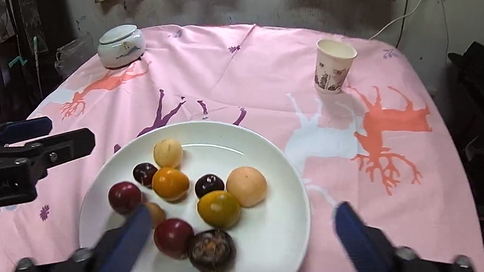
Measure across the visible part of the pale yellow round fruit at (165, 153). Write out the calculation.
Physical size ≈ 3.7 cm
Opposite edges: (153, 153), (183, 153)
Size in pixels = 183 - 153 = 30 px
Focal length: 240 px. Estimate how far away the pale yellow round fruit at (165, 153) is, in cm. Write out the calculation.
Depth = focal length × physical size / size in pixels = 240 × 3.7 / 30 = 29.6 cm
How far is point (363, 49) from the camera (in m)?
0.515
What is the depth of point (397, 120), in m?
0.329
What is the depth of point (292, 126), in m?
0.347
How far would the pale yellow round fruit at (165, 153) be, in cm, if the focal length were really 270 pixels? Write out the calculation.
Depth = focal length × physical size / size in pixels = 270 × 3.7 / 30 = 33.3 cm
